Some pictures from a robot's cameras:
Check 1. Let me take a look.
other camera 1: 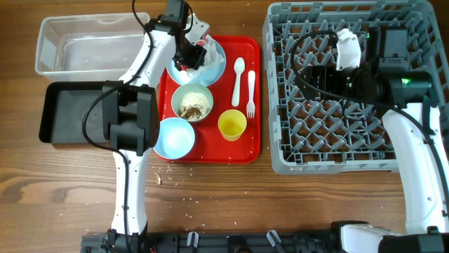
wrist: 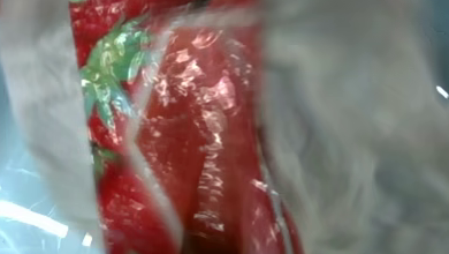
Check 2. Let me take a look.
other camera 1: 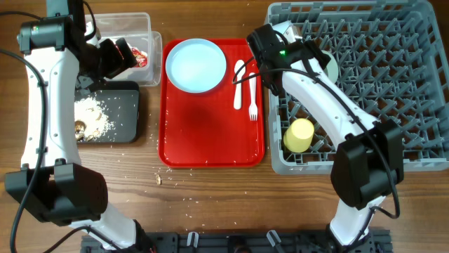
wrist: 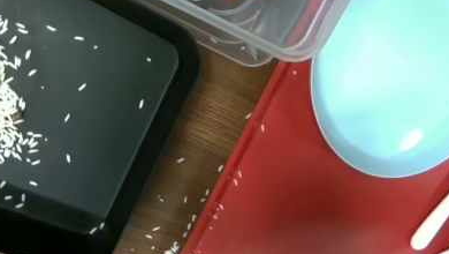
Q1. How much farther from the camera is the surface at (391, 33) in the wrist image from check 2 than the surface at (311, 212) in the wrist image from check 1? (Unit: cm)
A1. 22.7

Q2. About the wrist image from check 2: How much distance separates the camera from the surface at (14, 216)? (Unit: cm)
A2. 27.5

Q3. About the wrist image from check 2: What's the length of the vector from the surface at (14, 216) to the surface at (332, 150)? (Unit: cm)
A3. 26.2

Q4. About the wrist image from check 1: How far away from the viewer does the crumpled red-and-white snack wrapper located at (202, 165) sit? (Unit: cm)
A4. 7.1

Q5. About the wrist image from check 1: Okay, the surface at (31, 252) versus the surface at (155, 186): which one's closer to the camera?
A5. surface at (155, 186)

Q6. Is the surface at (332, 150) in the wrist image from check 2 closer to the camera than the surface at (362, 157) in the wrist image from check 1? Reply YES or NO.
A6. NO

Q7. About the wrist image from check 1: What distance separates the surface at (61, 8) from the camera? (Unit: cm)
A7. 8.2

